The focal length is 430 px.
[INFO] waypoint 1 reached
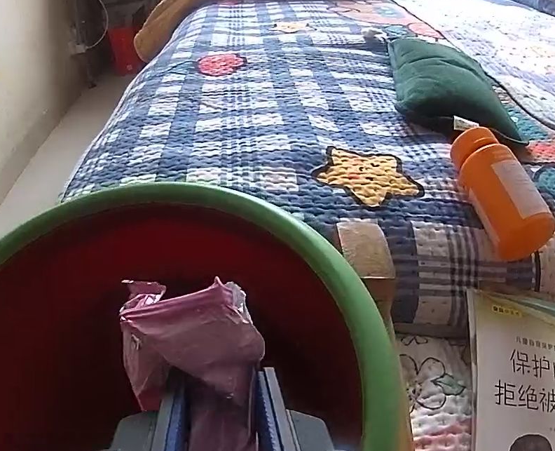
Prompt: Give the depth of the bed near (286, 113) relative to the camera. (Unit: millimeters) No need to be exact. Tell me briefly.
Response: Maybe 478 millimeters.

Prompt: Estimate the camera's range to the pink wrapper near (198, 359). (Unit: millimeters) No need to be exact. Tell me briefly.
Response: Depth: 105 millimeters.

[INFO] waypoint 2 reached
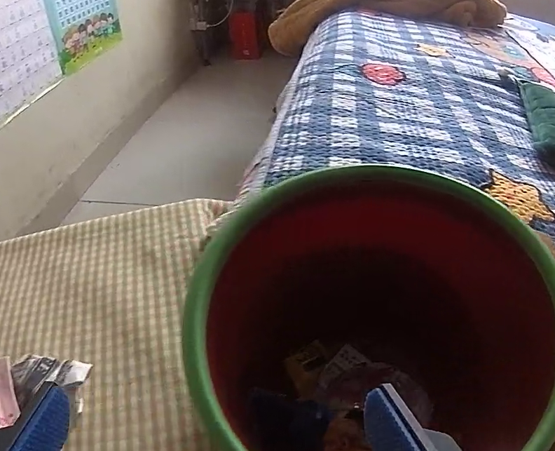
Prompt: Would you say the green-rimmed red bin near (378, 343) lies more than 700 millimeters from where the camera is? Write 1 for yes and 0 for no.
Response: 0

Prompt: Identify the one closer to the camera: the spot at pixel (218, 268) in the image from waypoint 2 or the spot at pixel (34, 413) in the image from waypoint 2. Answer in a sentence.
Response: The spot at pixel (34, 413) in the image from waypoint 2 is closer to the camera.

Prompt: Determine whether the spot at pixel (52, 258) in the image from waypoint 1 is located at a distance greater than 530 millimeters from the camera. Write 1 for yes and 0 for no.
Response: 0

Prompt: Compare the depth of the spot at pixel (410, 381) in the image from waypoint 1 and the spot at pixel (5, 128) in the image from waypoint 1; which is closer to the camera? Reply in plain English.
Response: Closer: the spot at pixel (410, 381) in the image from waypoint 1

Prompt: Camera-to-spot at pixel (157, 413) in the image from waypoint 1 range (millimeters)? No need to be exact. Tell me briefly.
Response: Approximately 90 millimeters.

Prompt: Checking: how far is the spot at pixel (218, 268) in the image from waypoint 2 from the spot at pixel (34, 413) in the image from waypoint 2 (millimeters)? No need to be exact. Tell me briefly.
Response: Looks like 185 millimeters.

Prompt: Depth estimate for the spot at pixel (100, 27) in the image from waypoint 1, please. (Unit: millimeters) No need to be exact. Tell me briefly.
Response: Somewhere near 2051 millimeters.

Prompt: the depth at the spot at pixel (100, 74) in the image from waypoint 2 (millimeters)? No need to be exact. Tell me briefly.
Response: Its depth is about 1374 millimeters.

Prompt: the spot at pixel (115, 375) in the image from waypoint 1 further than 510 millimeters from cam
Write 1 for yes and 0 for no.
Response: 0

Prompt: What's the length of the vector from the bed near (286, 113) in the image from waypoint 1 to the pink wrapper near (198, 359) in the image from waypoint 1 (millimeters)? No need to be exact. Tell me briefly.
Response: I get 407 millimeters.

